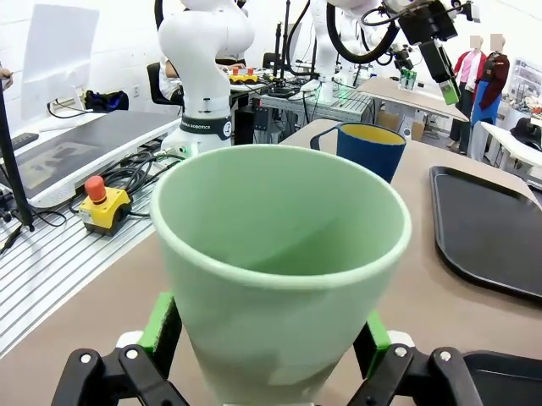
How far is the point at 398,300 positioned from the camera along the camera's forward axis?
0.272 meters

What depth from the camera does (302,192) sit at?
12.6cm

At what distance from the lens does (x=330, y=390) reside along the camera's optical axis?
19.4 cm

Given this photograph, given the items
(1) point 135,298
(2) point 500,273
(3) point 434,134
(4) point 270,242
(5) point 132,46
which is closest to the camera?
(4) point 270,242

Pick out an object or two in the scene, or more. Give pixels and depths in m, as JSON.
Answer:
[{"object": "upright mint tumbler", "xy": [279, 245], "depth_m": 0.139}]

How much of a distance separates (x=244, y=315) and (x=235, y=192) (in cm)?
6.6

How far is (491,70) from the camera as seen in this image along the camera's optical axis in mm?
2498

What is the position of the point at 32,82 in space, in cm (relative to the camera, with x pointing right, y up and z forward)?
(-73.1, 39.1, 66.7)

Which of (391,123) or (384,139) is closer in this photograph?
(384,139)

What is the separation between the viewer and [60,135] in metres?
0.823

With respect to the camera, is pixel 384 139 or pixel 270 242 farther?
pixel 384 139

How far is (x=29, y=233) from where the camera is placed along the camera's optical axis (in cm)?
49.9

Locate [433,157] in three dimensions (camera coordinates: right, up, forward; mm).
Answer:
(371, 122, 635)

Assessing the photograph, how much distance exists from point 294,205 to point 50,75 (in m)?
1.084

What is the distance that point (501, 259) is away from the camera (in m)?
0.324

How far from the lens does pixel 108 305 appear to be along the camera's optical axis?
0.787 feet

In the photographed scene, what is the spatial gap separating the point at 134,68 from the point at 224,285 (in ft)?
10.288

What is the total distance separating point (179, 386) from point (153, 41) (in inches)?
128.99
